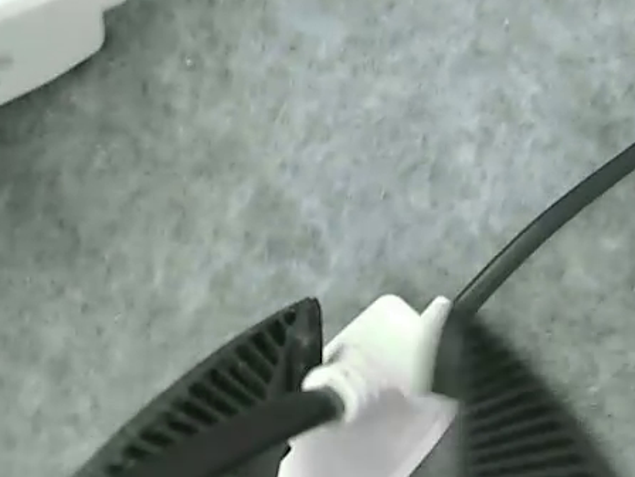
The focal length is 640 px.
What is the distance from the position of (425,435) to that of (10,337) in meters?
0.10

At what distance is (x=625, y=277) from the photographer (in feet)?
0.51

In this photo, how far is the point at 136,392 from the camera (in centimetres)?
15.1

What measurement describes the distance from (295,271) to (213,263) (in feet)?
0.06

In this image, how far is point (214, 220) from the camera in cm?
15.4

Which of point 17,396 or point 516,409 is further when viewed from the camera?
point 17,396

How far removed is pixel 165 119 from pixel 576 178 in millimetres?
102

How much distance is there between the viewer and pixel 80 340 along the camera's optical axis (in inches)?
5.98

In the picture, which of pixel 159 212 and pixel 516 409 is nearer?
pixel 516 409

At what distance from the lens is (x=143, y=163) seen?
155 millimetres

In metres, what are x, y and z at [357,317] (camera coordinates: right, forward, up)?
(0.009, 0.147, -0.018)

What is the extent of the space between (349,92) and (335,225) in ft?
0.11

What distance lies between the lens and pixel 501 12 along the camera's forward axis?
158 mm

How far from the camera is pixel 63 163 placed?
15.4 centimetres

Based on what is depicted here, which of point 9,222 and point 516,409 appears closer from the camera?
point 516,409

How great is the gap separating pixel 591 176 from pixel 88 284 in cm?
12.4

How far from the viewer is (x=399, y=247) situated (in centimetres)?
15.4

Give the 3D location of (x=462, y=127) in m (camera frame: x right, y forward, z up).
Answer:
(0.036, 0.156, 0.028)

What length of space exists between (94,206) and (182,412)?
0.07 meters

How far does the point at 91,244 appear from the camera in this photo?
0.15 meters

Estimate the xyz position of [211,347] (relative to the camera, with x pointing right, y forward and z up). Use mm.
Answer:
(-24, 152, -25)
